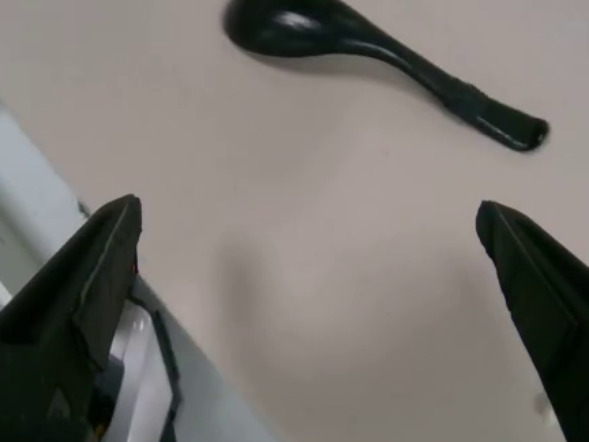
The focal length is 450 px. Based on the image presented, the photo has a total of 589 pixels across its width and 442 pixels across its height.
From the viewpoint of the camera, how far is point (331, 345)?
0.230m

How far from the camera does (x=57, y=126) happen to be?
0.220 m

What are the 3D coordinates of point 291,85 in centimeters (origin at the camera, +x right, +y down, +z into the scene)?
(-0.2, -7.6, 25.2)

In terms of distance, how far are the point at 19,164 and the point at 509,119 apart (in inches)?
23.99

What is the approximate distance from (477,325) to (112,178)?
0.687 ft

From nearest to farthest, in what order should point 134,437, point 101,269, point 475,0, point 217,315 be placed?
point 101,269 < point 217,315 < point 475,0 < point 134,437

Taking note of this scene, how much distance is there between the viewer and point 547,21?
303 millimetres

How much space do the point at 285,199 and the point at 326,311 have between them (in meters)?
0.062

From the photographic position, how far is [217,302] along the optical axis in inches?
8.69

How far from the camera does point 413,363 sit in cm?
23.8

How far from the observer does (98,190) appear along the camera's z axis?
0.716ft

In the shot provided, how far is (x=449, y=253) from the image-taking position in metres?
0.255

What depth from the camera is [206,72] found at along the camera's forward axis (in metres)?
0.243

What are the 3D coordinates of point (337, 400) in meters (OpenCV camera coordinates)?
(0.021, 0.090, 0.225)

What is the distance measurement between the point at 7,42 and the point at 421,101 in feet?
0.744

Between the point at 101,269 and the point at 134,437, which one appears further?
the point at 134,437

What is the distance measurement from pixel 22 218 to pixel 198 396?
0.484m

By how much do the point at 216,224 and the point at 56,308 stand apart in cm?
14.7

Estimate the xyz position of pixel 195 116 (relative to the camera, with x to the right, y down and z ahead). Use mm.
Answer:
(-53, -55, 237)

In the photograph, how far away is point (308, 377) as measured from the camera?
0.224 m

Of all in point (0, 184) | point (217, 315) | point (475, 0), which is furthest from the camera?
point (0, 184)

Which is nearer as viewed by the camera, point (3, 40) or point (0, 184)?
point (3, 40)

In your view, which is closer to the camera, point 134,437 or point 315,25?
point 315,25
